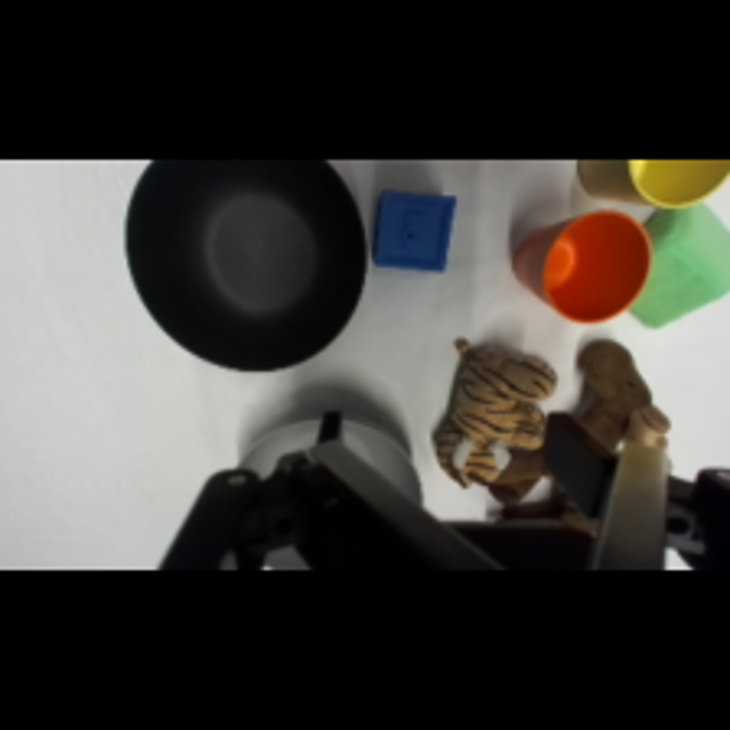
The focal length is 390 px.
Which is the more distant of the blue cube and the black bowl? black bowl
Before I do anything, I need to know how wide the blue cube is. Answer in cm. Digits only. 5.5
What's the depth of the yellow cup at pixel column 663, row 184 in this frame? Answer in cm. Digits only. 31.7
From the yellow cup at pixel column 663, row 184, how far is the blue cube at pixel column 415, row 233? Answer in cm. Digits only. 20.6
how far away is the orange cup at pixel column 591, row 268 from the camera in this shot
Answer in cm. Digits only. 33.9
